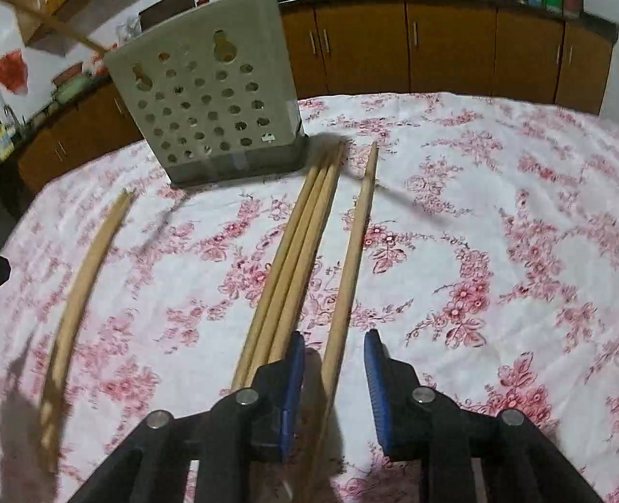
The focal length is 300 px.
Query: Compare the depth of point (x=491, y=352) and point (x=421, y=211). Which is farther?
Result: point (x=421, y=211)
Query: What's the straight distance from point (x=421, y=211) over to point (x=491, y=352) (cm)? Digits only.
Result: 10
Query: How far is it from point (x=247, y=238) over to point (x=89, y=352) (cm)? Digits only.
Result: 14
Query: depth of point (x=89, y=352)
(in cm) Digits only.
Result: 16
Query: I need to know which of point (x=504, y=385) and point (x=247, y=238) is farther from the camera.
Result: point (x=247, y=238)
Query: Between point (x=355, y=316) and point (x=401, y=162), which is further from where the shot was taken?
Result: point (x=401, y=162)
